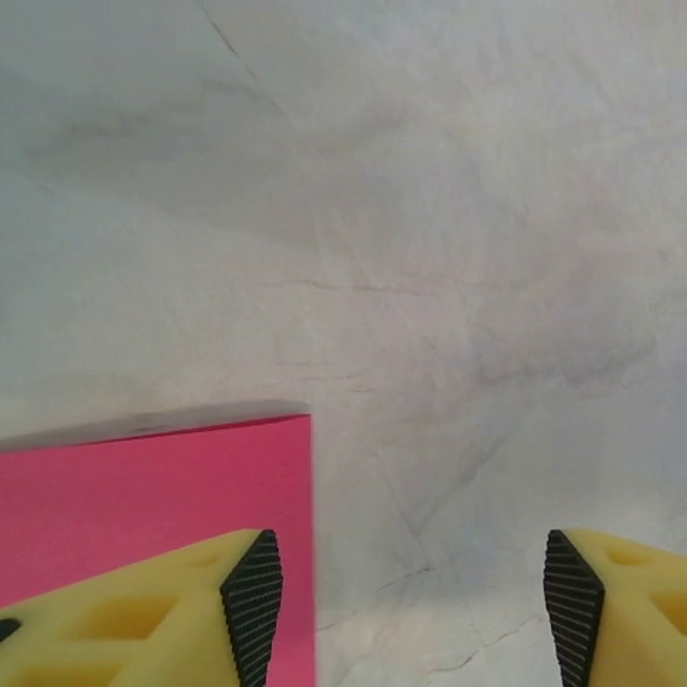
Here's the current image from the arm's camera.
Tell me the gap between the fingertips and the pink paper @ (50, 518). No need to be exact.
10 cm
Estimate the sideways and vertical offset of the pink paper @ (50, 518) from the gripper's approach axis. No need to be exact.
9 cm left, 3 cm down
